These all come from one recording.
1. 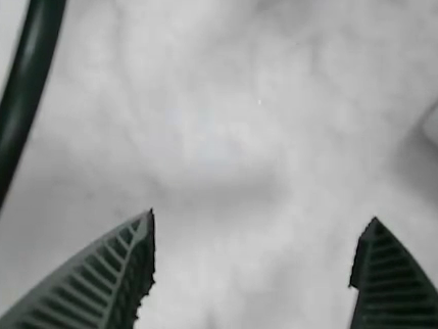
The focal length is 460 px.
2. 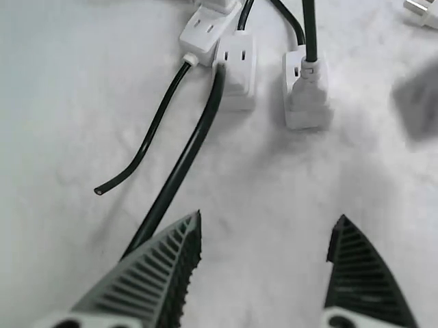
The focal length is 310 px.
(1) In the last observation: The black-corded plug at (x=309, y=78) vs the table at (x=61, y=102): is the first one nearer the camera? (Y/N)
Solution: Y
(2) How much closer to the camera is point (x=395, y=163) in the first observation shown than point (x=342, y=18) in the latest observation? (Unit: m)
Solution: 0.061 meters
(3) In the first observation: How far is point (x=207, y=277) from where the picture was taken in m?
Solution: 0.150 meters
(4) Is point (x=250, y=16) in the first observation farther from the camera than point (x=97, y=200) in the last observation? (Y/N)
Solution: N
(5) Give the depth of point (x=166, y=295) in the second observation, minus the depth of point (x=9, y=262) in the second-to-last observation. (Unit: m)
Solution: -0.060 meters
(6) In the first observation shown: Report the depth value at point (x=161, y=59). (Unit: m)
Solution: 0.133 meters
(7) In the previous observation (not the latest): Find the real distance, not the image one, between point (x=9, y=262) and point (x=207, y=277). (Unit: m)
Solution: 0.064 meters
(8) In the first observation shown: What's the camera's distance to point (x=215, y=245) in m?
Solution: 0.147 meters
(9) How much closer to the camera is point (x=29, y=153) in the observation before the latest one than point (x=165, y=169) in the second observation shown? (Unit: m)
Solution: 0.060 meters
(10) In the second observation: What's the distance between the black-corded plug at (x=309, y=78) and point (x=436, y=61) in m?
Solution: 0.095 meters
